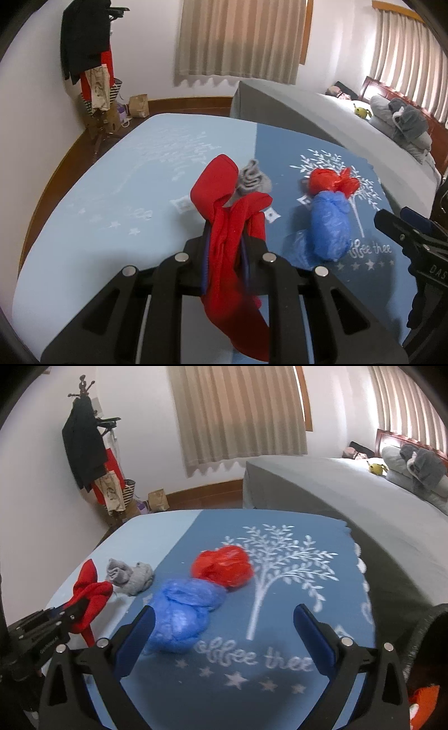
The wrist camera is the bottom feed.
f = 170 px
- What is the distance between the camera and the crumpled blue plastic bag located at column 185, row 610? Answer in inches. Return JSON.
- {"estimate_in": 6.2}
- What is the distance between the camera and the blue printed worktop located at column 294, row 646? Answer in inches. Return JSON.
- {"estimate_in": 5.6}
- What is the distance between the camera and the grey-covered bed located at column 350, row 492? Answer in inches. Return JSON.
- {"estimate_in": 21.9}
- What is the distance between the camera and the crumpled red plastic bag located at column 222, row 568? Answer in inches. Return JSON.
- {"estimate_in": 7.2}
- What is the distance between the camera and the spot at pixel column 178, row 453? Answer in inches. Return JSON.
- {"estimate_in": 66.9}
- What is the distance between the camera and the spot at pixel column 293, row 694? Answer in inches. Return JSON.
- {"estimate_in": 4.1}
